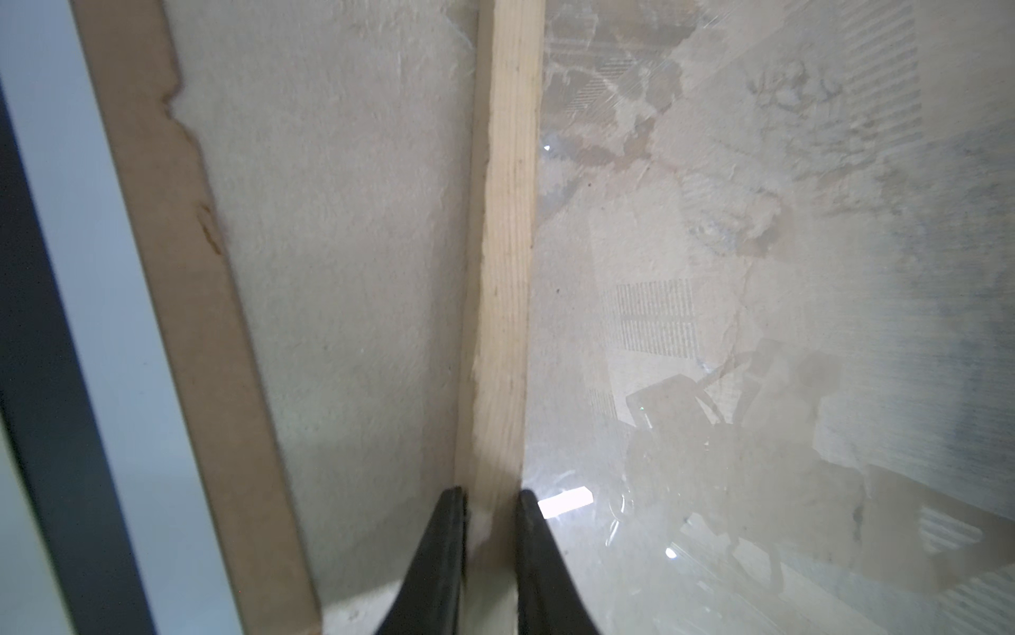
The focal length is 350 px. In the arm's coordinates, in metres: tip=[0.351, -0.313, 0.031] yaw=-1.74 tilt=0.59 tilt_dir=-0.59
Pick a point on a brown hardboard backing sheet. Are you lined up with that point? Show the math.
Brown hardboard backing sheet: pixel (125, 32)
Going straight down, the gripper lands at: (484, 512)
Offset right in the picture ≈ -0.089 m
Offset up in the picture ≈ 0.114 m
Picture right, in the arm's axes = (cos(yaw), sin(yaw)) = (cos(-1.74), sin(-1.74)) = (-0.168, -0.986)
Picture up, in the arm's axes = (-sin(yaw), cos(yaw)) = (0.986, -0.168)
Move = offset right × picture right + offset up × picture up = -0.089 × (-0.168, -0.986) + 0.114 × (0.986, -0.168) = (0.127, 0.069) m
Target = tip + move = (0.351, -0.313) + (0.127, 0.069) = (0.478, -0.244) m
Distance to move = √(0.127² + 0.069²) = 0.145 m
Lined up (within 0.02 m)? 0.145 ≥ 0.02, so no
